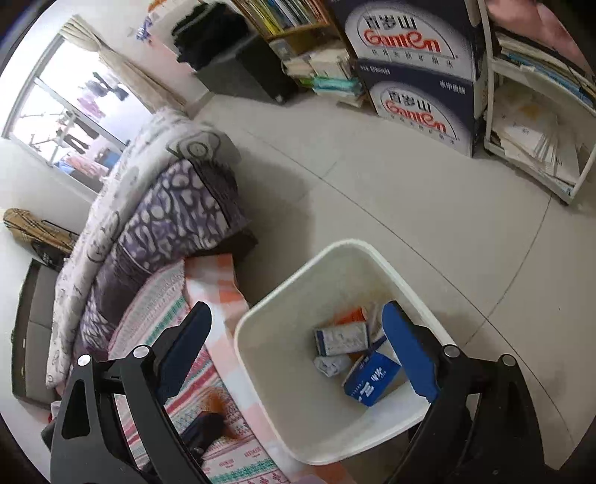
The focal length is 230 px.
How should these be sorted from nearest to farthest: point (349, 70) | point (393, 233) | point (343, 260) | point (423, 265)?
1. point (343, 260)
2. point (423, 265)
3. point (393, 233)
4. point (349, 70)

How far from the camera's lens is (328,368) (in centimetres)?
38.8

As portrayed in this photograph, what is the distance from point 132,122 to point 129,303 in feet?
7.47

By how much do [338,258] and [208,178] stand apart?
0.39m

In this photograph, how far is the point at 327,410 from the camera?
0.967 ft

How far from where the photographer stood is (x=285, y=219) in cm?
70.3

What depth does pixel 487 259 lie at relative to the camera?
0.37 metres

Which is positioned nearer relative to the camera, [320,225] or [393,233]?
[393,233]

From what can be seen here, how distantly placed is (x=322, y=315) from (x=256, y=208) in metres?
0.51

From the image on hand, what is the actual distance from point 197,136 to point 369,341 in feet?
2.11

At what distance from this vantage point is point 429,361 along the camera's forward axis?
2.54 inches

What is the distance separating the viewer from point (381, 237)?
1.731 feet

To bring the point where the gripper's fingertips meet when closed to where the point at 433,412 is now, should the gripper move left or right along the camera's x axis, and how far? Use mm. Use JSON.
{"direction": "right", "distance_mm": 36}

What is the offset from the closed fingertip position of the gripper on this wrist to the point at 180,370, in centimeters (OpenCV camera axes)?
(-4.9, 1.5, -5.5)

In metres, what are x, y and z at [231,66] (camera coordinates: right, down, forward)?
(-0.332, -0.882, 0.856)

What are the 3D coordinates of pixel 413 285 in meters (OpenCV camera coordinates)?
(0.248, 0.092, 0.447)

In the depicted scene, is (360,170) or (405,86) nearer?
(405,86)

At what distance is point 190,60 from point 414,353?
6.012 feet

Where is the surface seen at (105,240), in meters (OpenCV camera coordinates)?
(-0.554, -0.008, 0.490)

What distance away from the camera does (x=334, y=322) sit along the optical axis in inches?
16.83

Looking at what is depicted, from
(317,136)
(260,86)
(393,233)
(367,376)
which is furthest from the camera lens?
(260,86)

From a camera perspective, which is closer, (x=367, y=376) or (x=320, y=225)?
(x=367, y=376)

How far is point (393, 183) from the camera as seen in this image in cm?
56.4

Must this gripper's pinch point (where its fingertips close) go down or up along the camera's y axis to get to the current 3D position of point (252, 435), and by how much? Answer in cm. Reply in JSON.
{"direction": "down", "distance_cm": 21.4}

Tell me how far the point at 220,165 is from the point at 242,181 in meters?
0.38

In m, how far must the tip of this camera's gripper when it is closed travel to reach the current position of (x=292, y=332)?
0.26

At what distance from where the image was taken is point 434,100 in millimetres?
413
